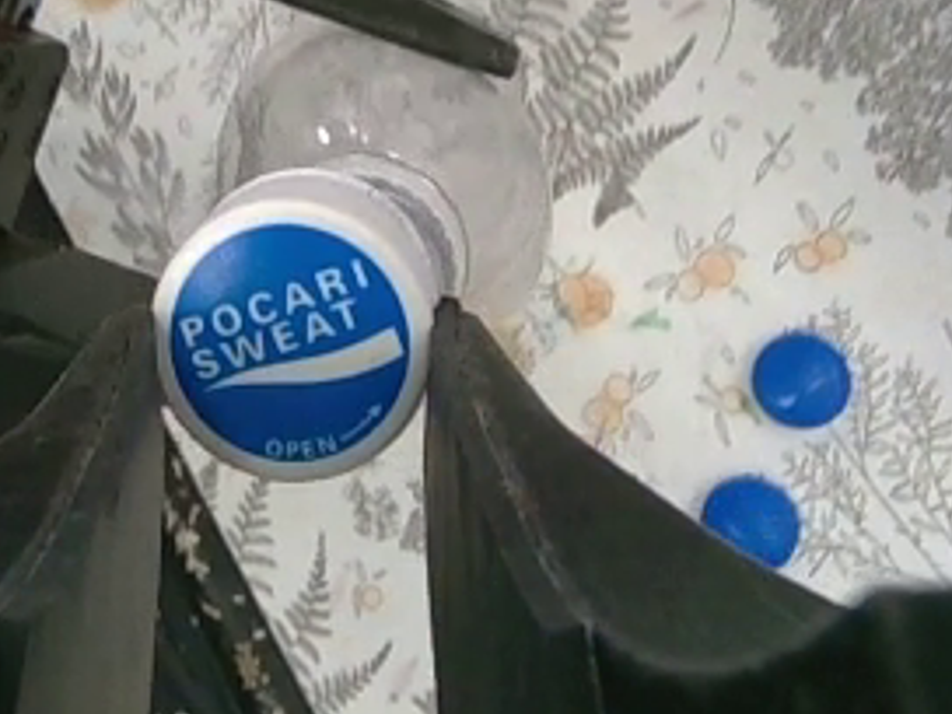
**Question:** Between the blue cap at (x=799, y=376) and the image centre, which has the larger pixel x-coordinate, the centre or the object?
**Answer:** The object

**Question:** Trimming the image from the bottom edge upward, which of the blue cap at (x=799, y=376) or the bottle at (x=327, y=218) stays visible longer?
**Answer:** The bottle

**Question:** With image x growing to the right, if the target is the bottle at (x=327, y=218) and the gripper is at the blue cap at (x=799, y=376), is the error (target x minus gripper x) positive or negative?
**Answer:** Negative

